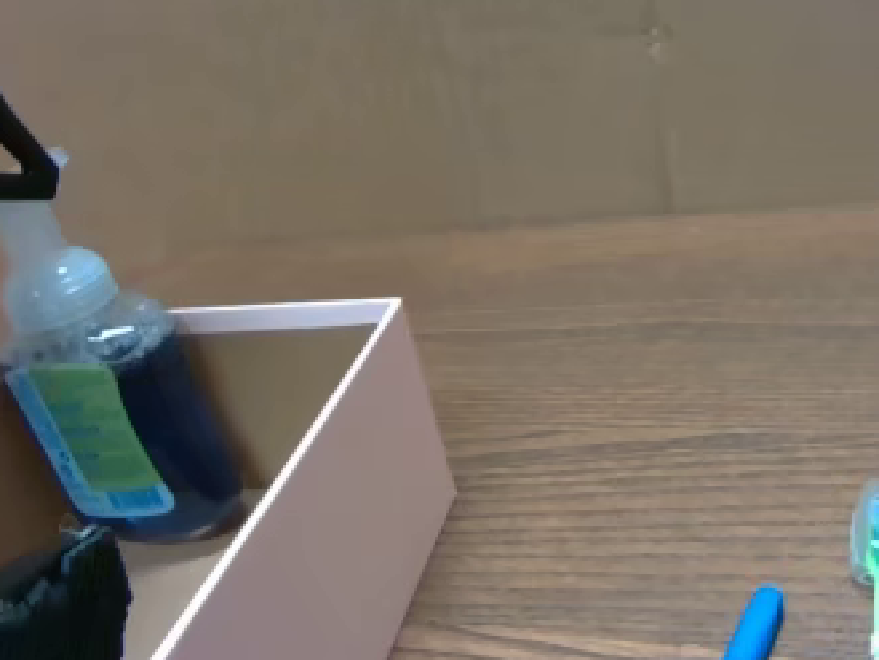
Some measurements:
Question: Estimate depth: the bottle at pixel (105,388). Round it.
Answer: about 35 centimetres

Question: If you want to line up with the bottle at pixel (105,388), is it a left or a right move?
Answer: left

